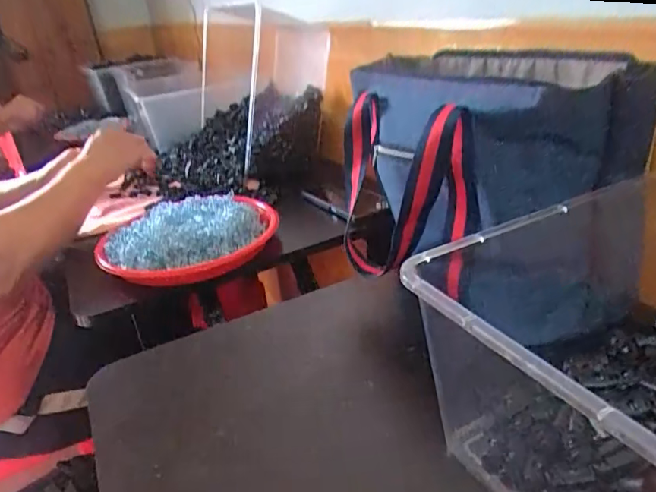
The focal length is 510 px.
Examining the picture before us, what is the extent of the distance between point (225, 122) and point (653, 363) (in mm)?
962

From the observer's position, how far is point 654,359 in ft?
1.298

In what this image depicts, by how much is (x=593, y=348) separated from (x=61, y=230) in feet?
2.426

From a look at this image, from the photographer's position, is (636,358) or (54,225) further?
(54,225)

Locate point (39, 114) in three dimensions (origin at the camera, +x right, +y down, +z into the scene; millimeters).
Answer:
(-948, -433, 1674)

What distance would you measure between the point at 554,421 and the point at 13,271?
0.629 metres

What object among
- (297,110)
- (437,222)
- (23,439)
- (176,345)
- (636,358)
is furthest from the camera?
(297,110)

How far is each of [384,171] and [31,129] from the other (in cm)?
166.0

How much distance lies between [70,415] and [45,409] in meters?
0.042

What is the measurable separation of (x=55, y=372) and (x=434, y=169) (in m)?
0.749

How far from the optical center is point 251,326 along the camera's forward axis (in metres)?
0.541

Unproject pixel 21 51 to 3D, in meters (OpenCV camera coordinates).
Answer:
(-1.123, -0.714, 1.865)

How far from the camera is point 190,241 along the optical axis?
64.2 centimetres

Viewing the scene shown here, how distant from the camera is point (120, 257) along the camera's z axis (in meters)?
0.653

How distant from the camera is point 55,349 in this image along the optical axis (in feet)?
2.808

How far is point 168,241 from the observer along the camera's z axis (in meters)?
0.626

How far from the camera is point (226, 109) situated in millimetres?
1122

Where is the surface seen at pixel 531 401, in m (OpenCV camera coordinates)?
(0.149, 0.114, 0.378)

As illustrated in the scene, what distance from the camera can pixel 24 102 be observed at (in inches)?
64.67

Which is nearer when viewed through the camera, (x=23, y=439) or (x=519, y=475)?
(x=519, y=475)

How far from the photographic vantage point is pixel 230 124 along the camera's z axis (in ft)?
3.742

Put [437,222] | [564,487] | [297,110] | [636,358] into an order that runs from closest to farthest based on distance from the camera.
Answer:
[564,487]
[636,358]
[437,222]
[297,110]
